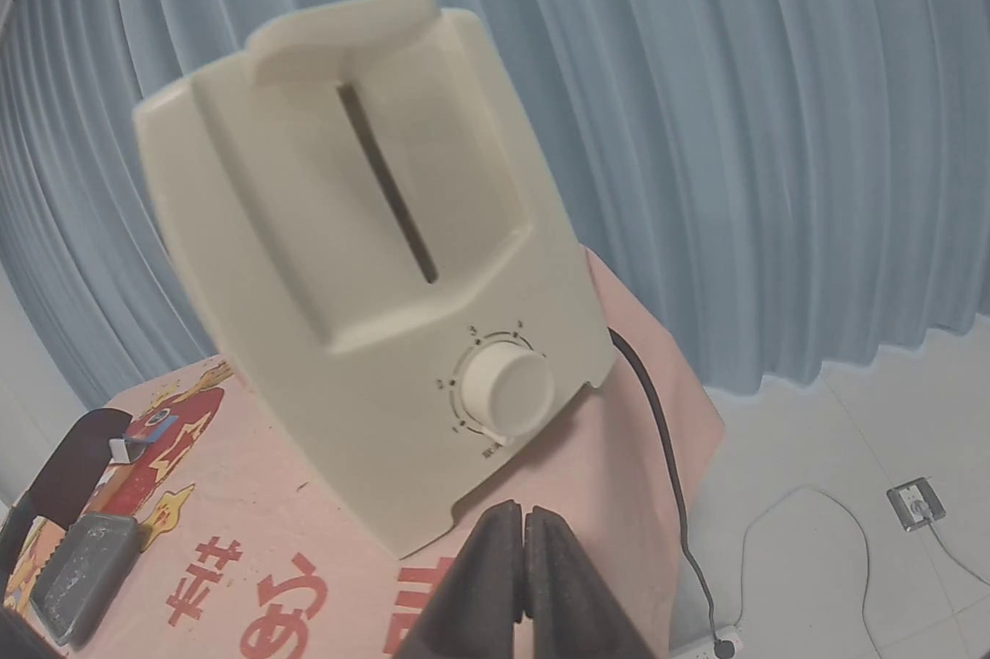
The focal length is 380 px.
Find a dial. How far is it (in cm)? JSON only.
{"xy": [504, 390], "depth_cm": 11.2}
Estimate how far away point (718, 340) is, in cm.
100.2
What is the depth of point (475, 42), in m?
0.108
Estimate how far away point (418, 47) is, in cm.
10.0
